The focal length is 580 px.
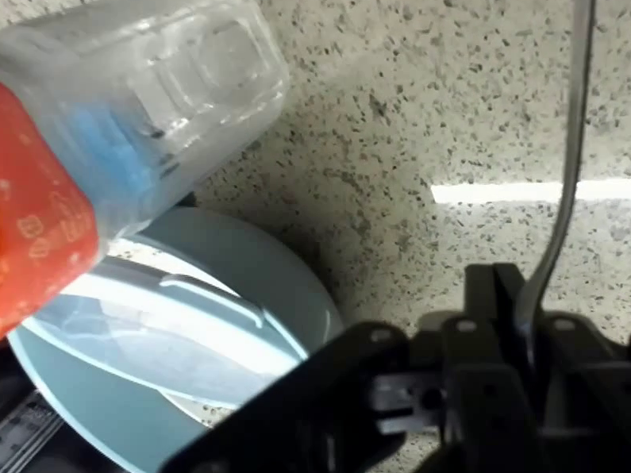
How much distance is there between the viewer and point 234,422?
98mm

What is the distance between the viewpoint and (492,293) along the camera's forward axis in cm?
14.8

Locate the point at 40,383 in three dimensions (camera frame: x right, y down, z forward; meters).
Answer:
(-0.171, 0.093, 0.389)

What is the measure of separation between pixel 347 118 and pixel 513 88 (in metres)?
0.09

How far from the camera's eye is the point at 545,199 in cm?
28.2

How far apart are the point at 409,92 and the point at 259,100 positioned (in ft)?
0.24

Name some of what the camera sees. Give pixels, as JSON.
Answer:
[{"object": "spoon", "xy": [577, 105]}]

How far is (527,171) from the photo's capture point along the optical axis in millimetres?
279

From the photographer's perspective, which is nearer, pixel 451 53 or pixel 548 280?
pixel 548 280

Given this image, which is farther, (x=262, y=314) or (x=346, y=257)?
(x=346, y=257)

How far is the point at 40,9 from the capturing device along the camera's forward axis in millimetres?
356

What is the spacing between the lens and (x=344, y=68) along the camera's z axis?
0.961ft

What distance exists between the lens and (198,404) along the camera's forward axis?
0.42m

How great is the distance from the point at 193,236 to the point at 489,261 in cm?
15.7

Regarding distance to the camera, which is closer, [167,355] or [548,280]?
[548,280]

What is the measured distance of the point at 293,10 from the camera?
0.29 metres

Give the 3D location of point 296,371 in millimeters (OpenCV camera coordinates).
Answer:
(-3, 26, 113)

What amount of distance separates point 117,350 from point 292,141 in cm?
16.3
